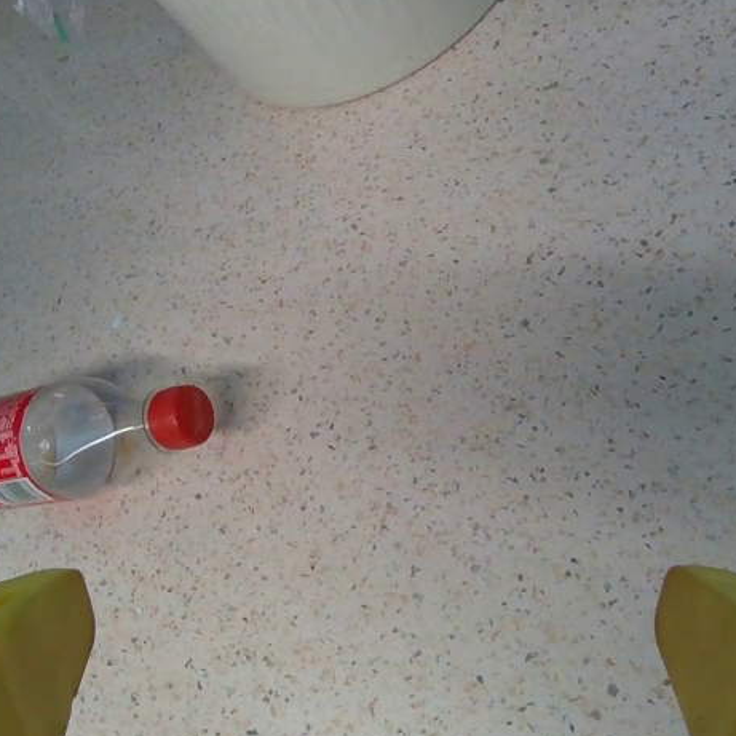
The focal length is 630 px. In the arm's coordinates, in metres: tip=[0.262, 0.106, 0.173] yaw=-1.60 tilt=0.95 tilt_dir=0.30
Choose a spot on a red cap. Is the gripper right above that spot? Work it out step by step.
Red cap: pixel (178, 414)
Going straight down, the gripper lands at: (554, 625)
Error right in the image ≈ -0.148 m
Error up in the image ≈ 0.091 m
Image right, in the arm's axes = (cos(yaw), sin(yaw)) = (cos(-1.60), sin(-1.60)) = (-0.029, -1.000)
Image up, in the arm's axes = (-sin(yaw), cos(yaw)) = (1.000, -0.029)
Move = error right × image right + error up × image up = -0.148 × (-0.029, -1.000) + 0.091 × (1.000, -0.029) = (0.095, 0.145) m
Target = tip + move = (0.262, 0.106) + (0.095, 0.145) = (0.357, 0.251) m
Distance to move = √(0.095² + 0.145²) = 0.173 m
Lined up (within 0.02 m)? 0.173 ≥ 0.02, so no
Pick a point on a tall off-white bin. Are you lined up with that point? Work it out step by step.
Tall off-white bin: pixel (302, 42)
Going straight down, the gripper lands at: (554, 625)
Error right in the image ≈ -0.081 m
Error up in the image ≈ 0.277 m
Image right, in the arm's axes = (cos(yaw), sin(yaw)) = (cos(-1.60), sin(-1.60)) = (-0.029, -1.000)
Image up, in the arm's axes = (-sin(yaw), cos(yaw)) = (1.000, -0.029)
Move = error right × image right + error up × image up = -0.081 × (-0.029, -1.000) + 0.277 × (1.000, -0.029) = (0.279, 0.073) m
Target = tip + move = (0.262, 0.106) + (0.279, 0.073) = (0.541, 0.179) m
Distance to move = √(0.279² + 0.073²) = 0.288 m
Lined up (within 0.02 m)? 0.288 ≥ 0.02, so no
